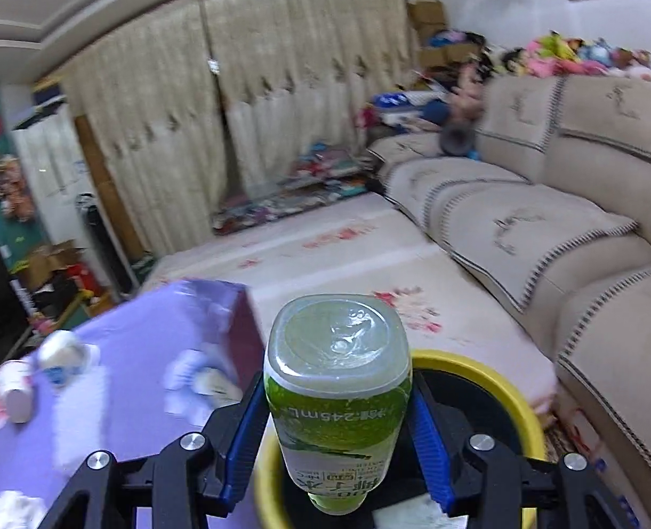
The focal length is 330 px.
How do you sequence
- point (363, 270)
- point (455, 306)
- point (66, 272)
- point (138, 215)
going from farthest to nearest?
1. point (138, 215)
2. point (66, 272)
3. point (363, 270)
4. point (455, 306)

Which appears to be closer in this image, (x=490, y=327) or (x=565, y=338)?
(x=565, y=338)

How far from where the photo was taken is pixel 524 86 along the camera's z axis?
1.28 metres

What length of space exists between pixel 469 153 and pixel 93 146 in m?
2.88

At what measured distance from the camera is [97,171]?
2.18 meters

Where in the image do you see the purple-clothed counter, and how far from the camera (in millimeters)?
(126, 376), 302 millimeters

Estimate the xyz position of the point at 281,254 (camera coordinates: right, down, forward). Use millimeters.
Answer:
(-242, -59, 1812)

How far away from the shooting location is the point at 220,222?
8.253ft

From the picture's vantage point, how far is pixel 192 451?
66 mm

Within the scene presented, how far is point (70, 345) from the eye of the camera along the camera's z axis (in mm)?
312

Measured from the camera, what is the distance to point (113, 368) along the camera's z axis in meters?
0.32

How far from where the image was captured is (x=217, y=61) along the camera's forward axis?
2.17m

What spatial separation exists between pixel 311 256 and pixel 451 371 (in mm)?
1422

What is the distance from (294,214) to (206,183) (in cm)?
84.8

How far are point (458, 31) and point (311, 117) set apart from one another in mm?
1347

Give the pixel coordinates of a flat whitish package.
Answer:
(419, 528)

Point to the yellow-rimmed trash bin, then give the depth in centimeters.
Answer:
[497,381], 24.2 centimeters

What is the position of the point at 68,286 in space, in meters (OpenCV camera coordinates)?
(-1.734, 0.094, 1.709)

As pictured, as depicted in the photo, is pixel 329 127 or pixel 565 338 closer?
pixel 565 338

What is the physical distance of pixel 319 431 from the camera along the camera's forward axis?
9.9cm
